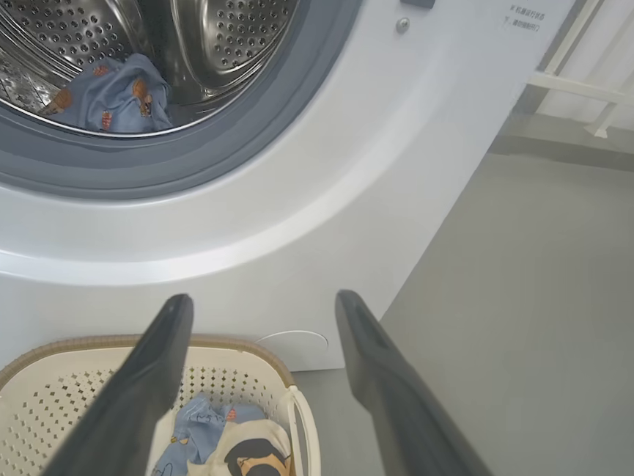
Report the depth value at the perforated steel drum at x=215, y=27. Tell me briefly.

In camera coordinates, the perforated steel drum at x=215, y=27 has a depth of 46 centimetres.

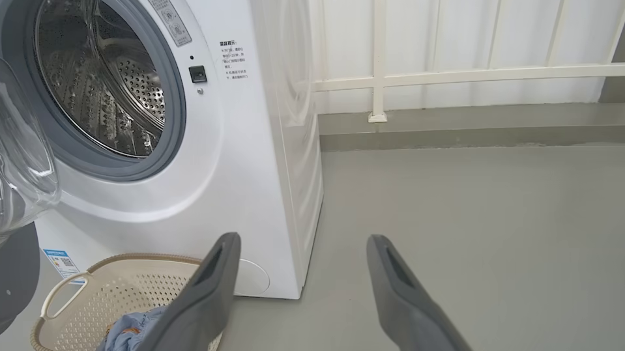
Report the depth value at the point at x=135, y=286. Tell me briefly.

In camera coordinates, the point at x=135, y=286 has a depth of 61 centimetres.

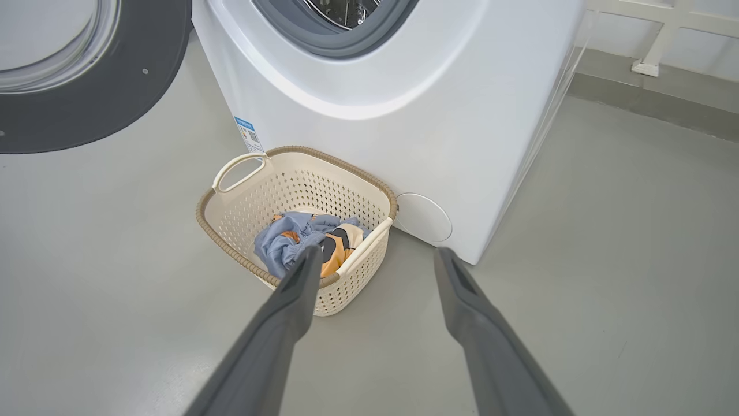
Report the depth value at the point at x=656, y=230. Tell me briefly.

In camera coordinates, the point at x=656, y=230 has a depth of 49 centimetres.

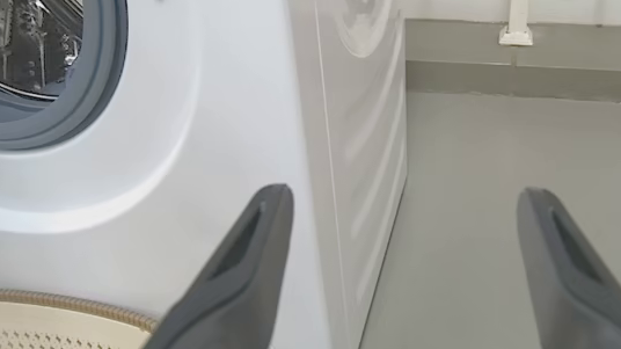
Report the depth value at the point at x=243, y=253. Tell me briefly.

In camera coordinates, the point at x=243, y=253 has a depth of 9 centimetres.

